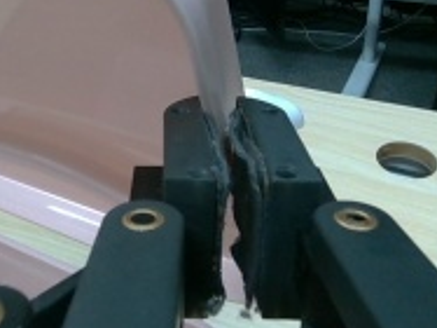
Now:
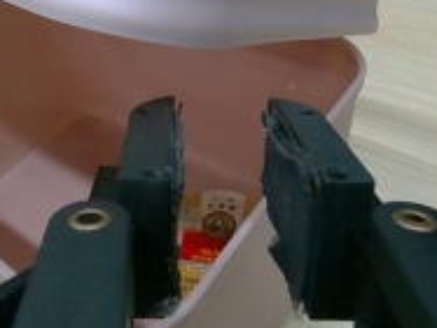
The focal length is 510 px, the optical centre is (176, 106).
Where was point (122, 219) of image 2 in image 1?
on the gripper
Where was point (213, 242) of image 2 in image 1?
out of view
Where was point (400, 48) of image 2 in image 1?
hidden
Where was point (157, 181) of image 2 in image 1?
on the gripper
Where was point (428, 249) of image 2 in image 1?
on the gripper
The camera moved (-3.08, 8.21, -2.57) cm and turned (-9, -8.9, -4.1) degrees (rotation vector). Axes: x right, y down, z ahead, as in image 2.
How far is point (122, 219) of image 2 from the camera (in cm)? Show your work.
Match in image 1: it moves with the camera, so can't triangulate
Estimated depth ≈ 6.9 cm
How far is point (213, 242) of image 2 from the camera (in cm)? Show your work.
Match in image 1: out of view, so can't triangulate
Estimated depth ≈ 26.5 cm
